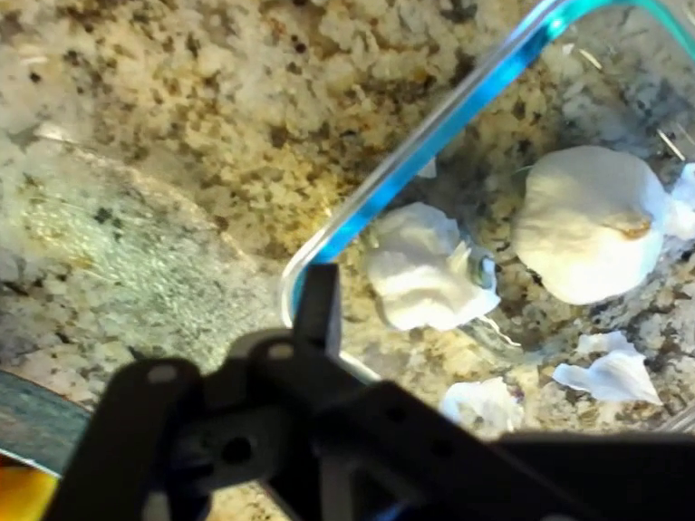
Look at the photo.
Could you tell me how far apart the spot at (138, 101) and the spot at (416, 79) really are? [cm] Answer: around 10.6cm
Could you tell me how far apart the spot at (251, 105) and the spot at (253, 164) really are? [cm] Answer: around 2.4cm
Could you tell me how far apart the spot at (15, 65) and the spot at (408, 193) really are? [cm] Answer: around 15.4cm
The spot at (542, 80) — depth? [cm] Answer: around 25.1cm
Can you tell if the spot at (15, 65) is more than 40cm away from the camera? Write 1 for yes and 0 for no. Answer: 0
Less than 10cm between the lens and the spot at (138, 101)? Write 1 for yes and 0 for no. Answer: 0
Depth of the spot at (408, 193) from the viewer? [cm] Answer: around 27.4cm
